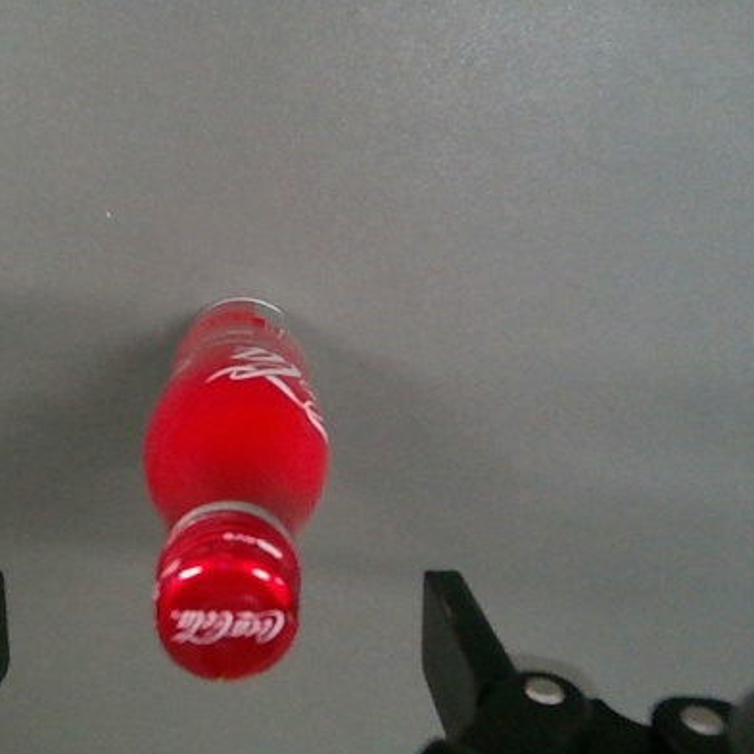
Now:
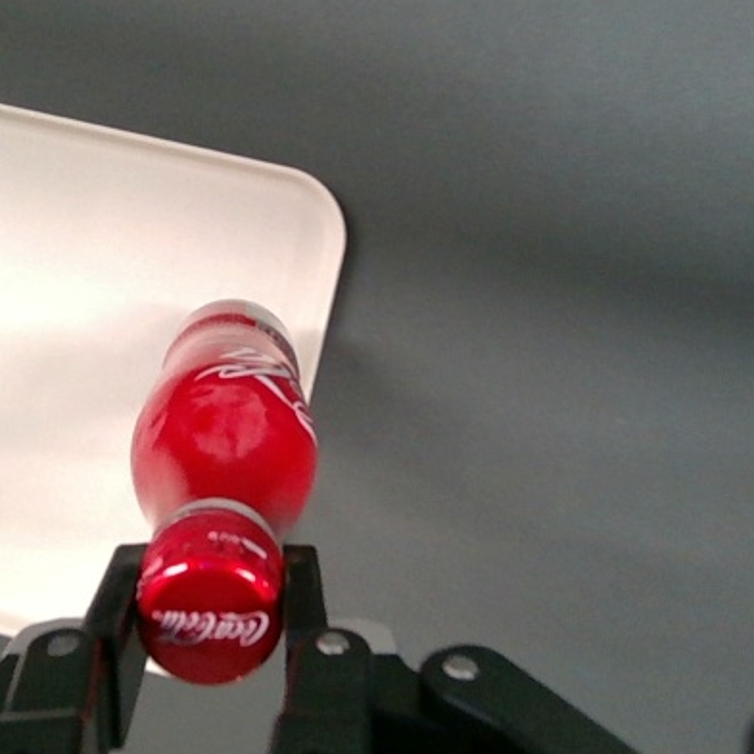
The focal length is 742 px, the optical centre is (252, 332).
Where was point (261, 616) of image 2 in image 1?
moved
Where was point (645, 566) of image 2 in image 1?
[229, 37]
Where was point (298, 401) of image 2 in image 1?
moved
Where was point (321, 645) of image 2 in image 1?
on the gripper
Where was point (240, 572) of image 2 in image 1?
moved
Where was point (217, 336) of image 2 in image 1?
moved
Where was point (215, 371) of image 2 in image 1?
moved
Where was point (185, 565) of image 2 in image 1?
moved
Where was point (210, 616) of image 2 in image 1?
moved
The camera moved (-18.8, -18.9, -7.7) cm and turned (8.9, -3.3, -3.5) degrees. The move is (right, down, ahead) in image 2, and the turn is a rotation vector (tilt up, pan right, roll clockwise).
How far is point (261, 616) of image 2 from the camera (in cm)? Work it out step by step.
Same point in image 1: it moved, so can't triangulate
Depth: about 12.9 cm
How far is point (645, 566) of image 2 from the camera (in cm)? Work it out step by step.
Same point in image 1: (229, 37)
Lens distortion: small
Corrected for the turn = (229, 37) rotated by (-8.9, 3.3, 3.5) degrees = (286, 164)
Parallax in y = 164 - 566 = -402 px
Pixels from centre = 164 - 332 = -168 px
Depth = (focal length * move down - pixels from centre * move ahead) / parallax = (742 * (-18.9) - (-168) * (-7.7)) / (-402) = (-14023.8 - 1293.6) / (-402) = -15317.4 / (-402) = 38.1 cm
